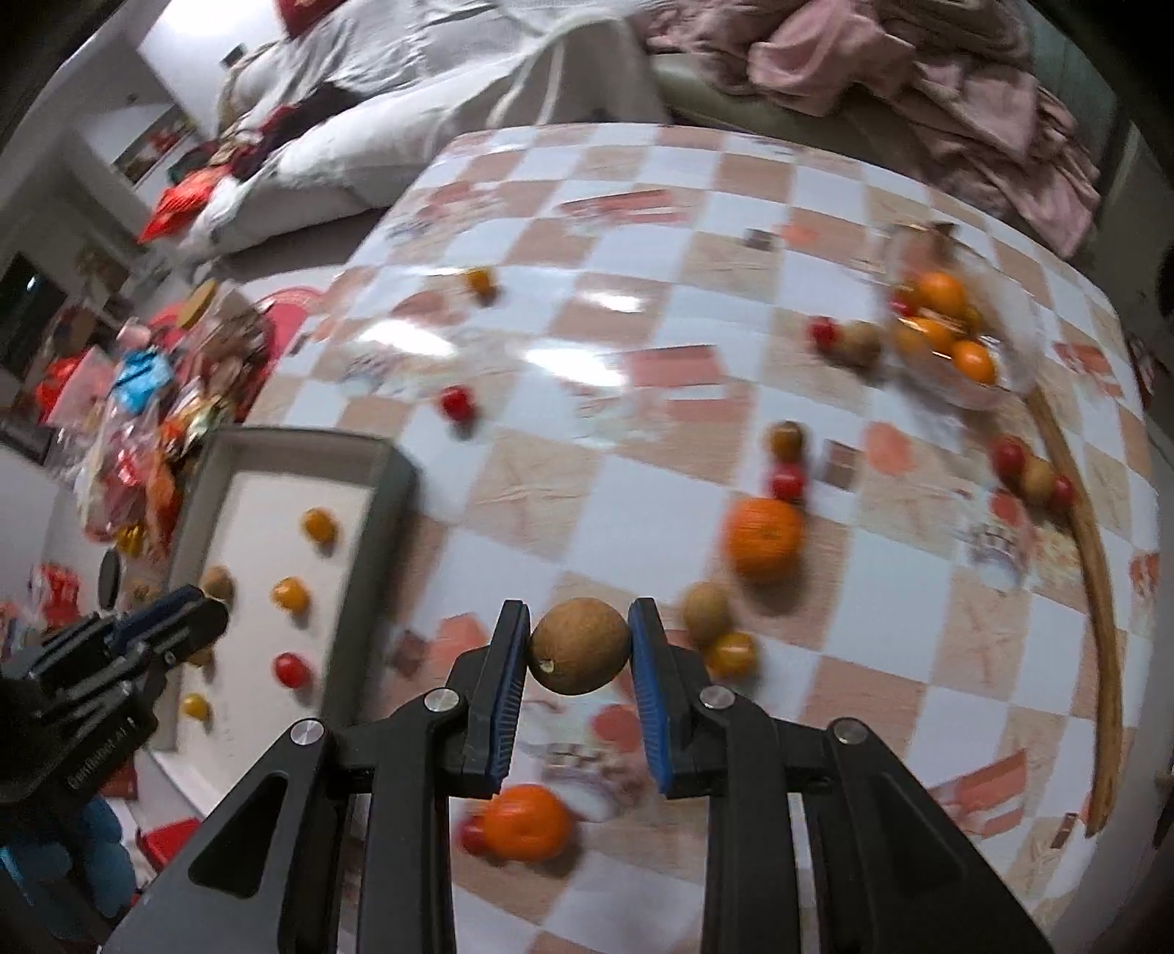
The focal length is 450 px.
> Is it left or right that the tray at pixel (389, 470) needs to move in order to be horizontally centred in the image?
Right
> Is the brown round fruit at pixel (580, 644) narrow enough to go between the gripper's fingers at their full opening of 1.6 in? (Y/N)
Y
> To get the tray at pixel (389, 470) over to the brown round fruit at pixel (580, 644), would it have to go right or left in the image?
Right
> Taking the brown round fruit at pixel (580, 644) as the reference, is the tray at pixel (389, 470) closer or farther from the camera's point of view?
Farther
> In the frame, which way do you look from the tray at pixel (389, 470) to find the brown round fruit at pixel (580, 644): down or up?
Down
